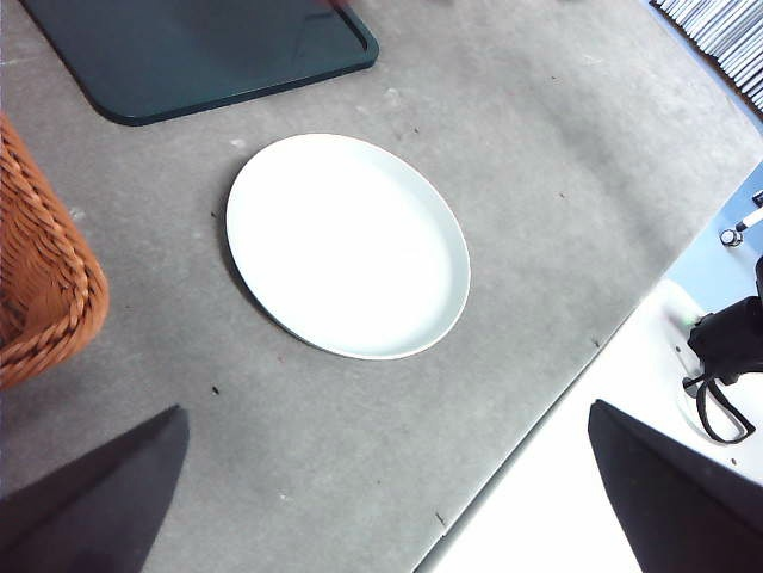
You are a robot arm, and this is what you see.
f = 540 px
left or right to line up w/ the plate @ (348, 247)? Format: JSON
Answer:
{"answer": "left"}
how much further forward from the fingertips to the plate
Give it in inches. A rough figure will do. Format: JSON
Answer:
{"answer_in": 11}
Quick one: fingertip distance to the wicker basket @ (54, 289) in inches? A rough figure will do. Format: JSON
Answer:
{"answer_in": 8}
